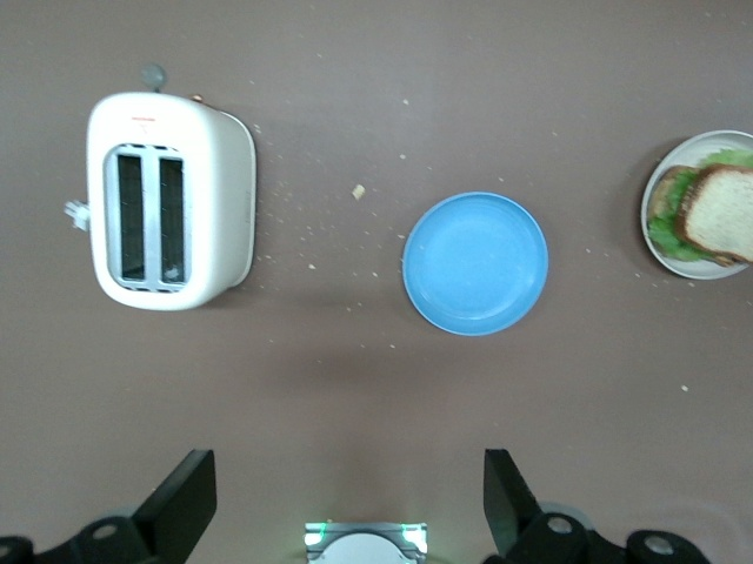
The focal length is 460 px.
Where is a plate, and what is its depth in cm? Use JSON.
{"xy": [474, 257], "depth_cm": 63.6}
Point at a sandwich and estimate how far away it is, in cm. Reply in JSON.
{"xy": [699, 214], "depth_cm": 55.3}
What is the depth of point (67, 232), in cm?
62.0
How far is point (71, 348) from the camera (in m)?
0.656
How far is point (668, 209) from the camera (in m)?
0.596
